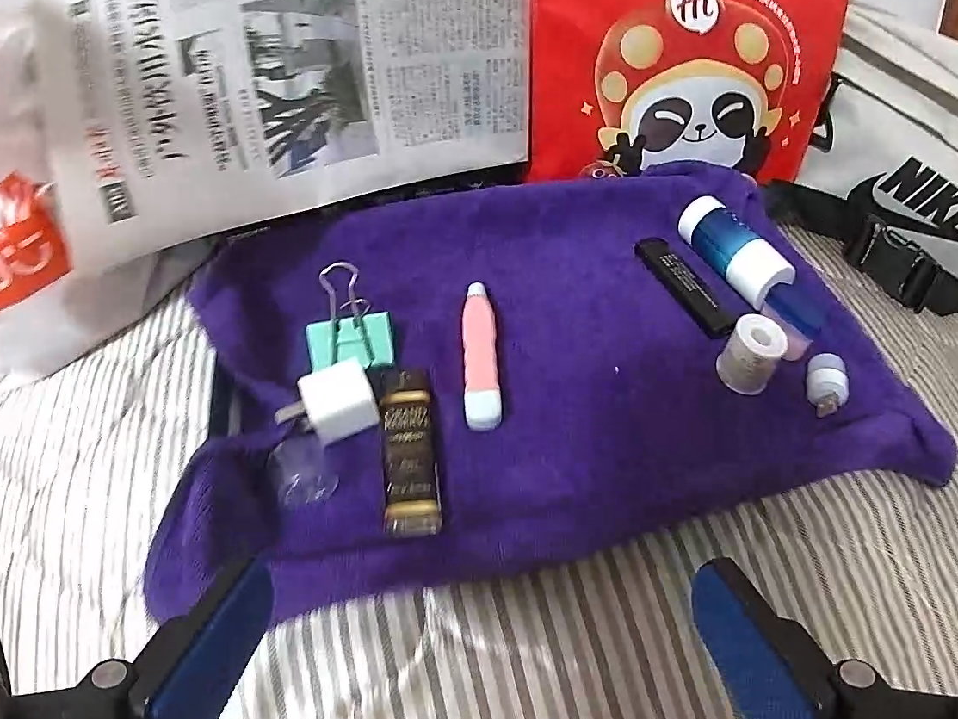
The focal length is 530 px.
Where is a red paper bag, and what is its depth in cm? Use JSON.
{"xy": [689, 6], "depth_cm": 22.7}
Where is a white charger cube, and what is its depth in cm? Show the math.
Location: (338, 406)
Edge pixels: (324, 367), (351, 435)
Apparent span = √((351 − 324)² + (435 − 367)²) = 73 px
True span ≈ 3.2 cm
Distance = focal length × true span / apparent span = 530 × 3.2 / 73 = 23.2 cm
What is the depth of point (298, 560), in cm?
17.2
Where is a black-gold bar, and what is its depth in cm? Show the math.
Location: (411, 462)
Edge pixels: (382, 454), (436, 452)
Apparent span = √((436 − 382)² + (454 − 452)²) = 54 px
True span ≈ 2.3 cm
Distance = focal length × true span / apparent span = 530 × 2.3 / 54 = 22.6 cm
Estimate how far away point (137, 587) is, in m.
0.20
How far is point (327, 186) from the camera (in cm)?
26.0
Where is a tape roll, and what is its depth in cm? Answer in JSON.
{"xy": [750, 352], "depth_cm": 22.9}
